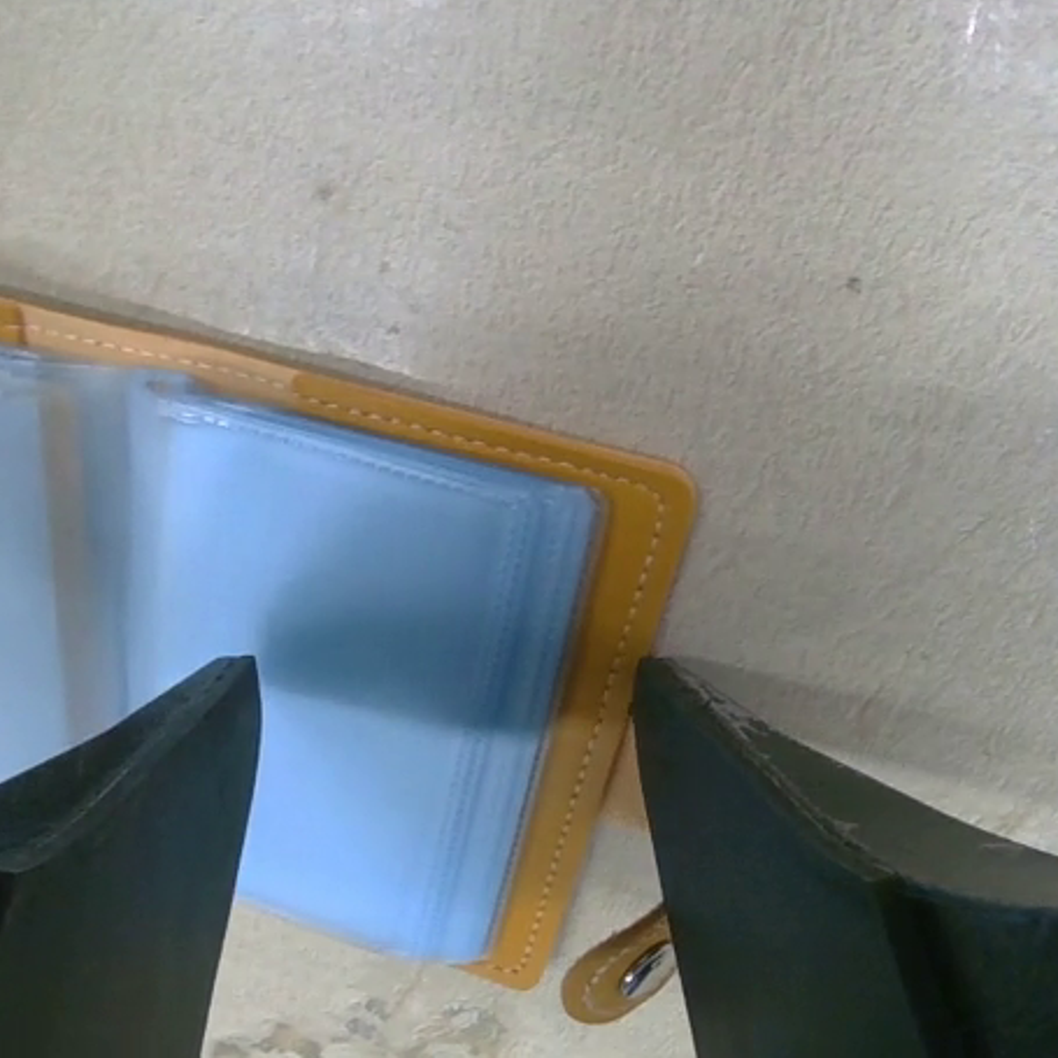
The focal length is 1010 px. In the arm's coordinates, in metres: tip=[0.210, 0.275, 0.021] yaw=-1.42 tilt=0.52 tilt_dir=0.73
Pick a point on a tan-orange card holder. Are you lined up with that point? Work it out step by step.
Tan-orange card holder: at (645, 494)
Spot straight below the gripper: (459, 666)
Gap right in the picture ≈ 0.026 m
Gap up in the picture ≈ 0.030 m
Picture right, in the arm's axes = (cos(yaw), sin(yaw)) = (cos(-1.42), sin(-1.42)) = (0.150, -0.989)
Picture up, in the arm's axes = (-sin(yaw), cos(yaw)) = (0.989, 0.150)
Move = gap right × picture right + gap up × picture up = 0.026 × (0.150, -0.989) + 0.030 × (0.989, 0.150) = (0.034, -0.021) m
Target = tip + move = (0.210, 0.275) + (0.034, -0.021) = (0.244, 0.254) m
Distance to move = √(0.034² + (-0.021)²) = 0.040 m
Lined up (within 0.02 m)? 0.040 ≥ 0.02, so no
